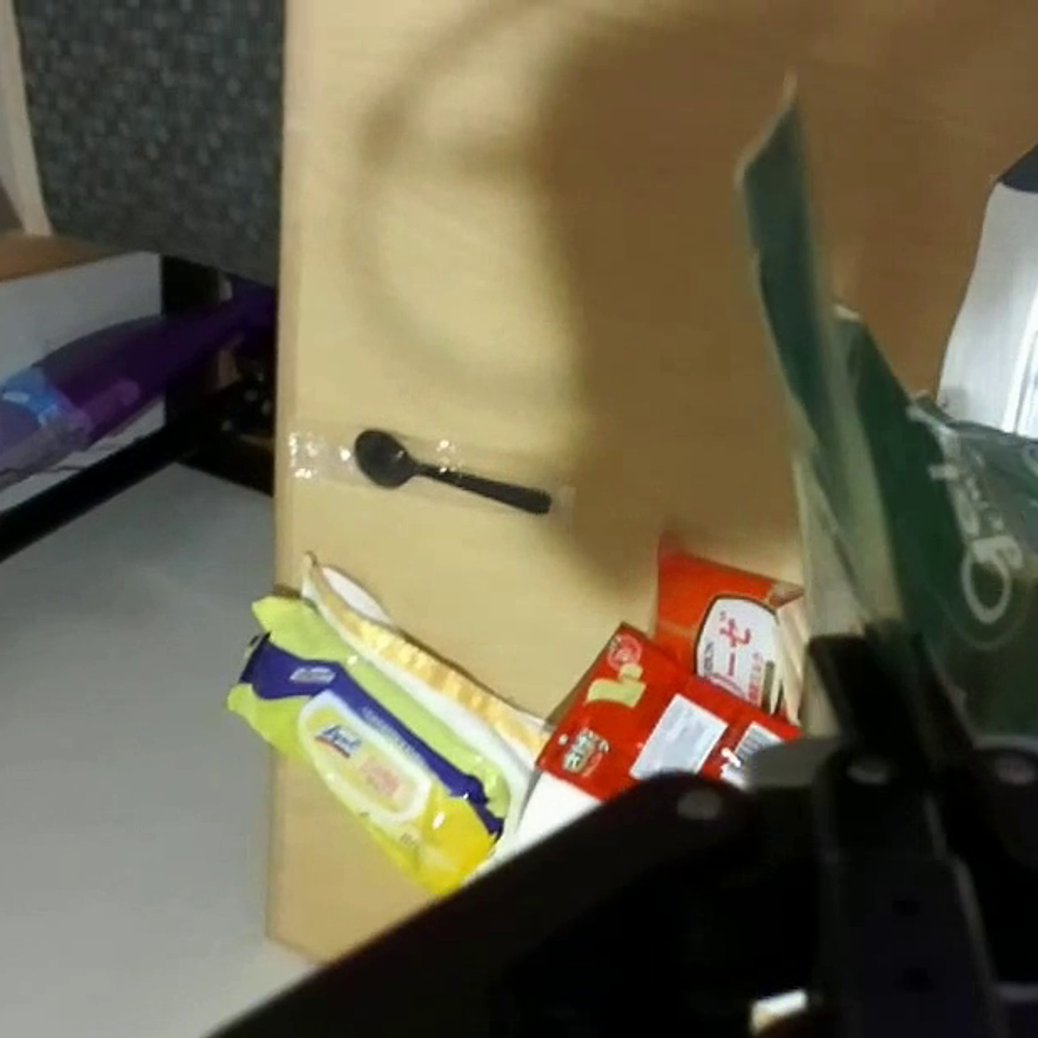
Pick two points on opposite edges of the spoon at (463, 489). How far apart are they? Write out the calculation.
True size: about 12.8 cm
Edges: (352, 448), (537, 516)
Apparent size = sqrt((537 - 352)^2 + (516 - 448)^2) = 197 px
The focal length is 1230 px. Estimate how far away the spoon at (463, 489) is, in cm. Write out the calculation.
Depth = focal length * true size / apparent size = 1230 * 12.8 / 197 = 79.9 cm
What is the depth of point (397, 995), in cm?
9.4
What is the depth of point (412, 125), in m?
0.68
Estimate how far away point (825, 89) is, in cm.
59.9
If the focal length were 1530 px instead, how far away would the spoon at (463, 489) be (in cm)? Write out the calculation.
Depth = focal length * true size / apparent size = 1530 * 12.8 / 197 = 99.4 cm
